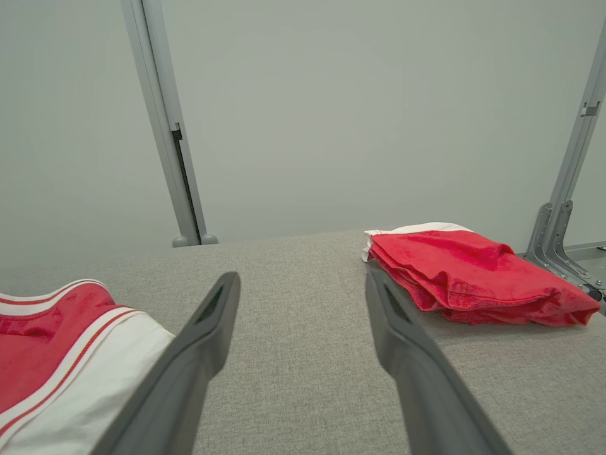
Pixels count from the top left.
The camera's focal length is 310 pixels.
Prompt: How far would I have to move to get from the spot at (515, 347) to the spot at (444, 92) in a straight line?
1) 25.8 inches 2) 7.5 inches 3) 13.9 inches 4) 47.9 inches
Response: 1)

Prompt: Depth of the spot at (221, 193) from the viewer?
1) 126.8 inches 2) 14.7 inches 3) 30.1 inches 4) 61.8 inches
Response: 3)

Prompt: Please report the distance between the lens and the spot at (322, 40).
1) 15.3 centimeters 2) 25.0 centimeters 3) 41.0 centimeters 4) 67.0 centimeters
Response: 4)

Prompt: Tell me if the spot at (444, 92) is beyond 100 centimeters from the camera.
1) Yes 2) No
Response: 2)

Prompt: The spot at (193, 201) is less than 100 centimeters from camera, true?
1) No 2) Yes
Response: 2)

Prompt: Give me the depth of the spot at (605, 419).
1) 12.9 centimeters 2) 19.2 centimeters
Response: 2)

